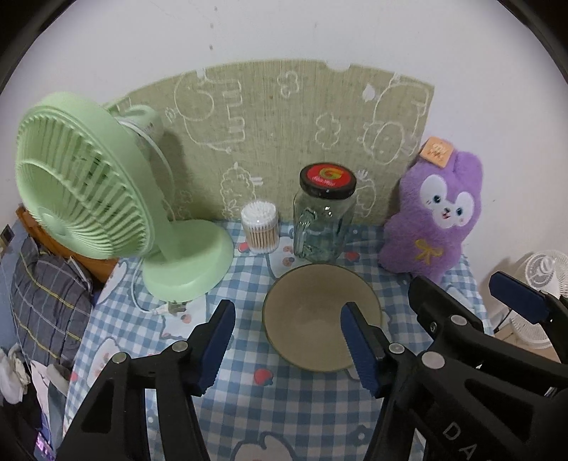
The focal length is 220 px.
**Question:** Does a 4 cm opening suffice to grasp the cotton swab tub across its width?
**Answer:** no

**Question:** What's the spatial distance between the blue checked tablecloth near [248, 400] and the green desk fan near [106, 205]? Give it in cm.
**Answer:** 24.6 cm

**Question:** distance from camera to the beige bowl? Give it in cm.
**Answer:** 25.5 cm

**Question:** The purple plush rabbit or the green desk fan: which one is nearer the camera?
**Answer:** the green desk fan

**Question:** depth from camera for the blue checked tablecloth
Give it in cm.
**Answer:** 20.8 cm

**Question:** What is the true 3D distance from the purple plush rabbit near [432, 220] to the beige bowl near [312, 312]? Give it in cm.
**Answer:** 20.2 cm

